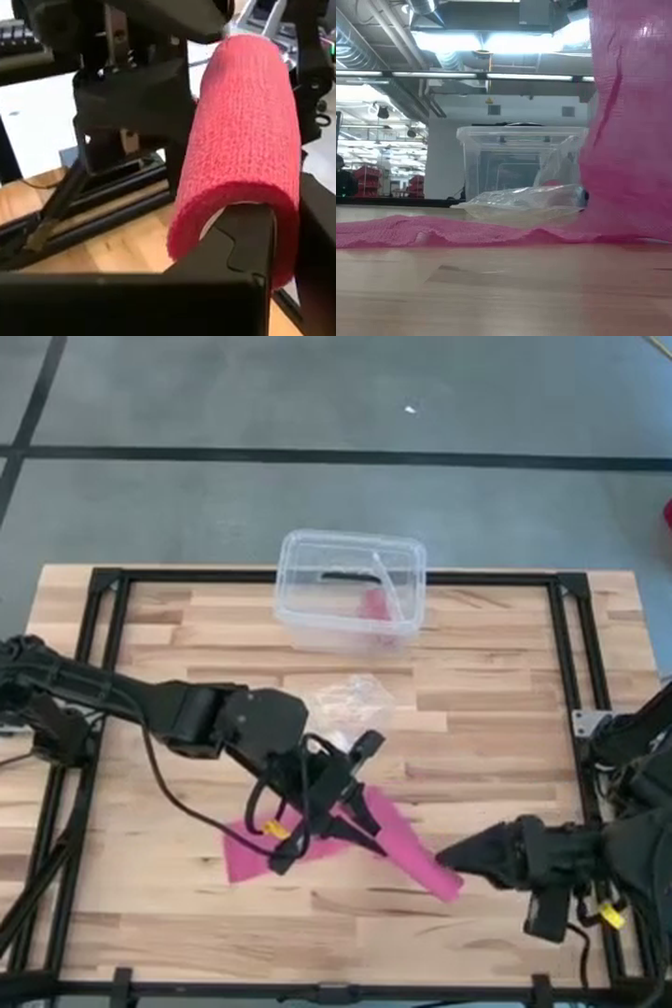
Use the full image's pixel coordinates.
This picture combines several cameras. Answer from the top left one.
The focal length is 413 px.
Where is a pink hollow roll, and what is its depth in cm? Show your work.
Location: (234, 147)
Edge pixels: (188, 147), (300, 170)
Apparent size = sqrt((300 - 188)^2 + (170 - 147)^2) = 114 px
Actual size: about 2.9 cm
Distance from the camera = focal length * actual size / apparent size = 413 * 2.9 / 114 = 10.5 cm
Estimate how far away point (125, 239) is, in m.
0.564
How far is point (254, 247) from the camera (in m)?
0.066
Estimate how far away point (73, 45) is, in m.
0.209
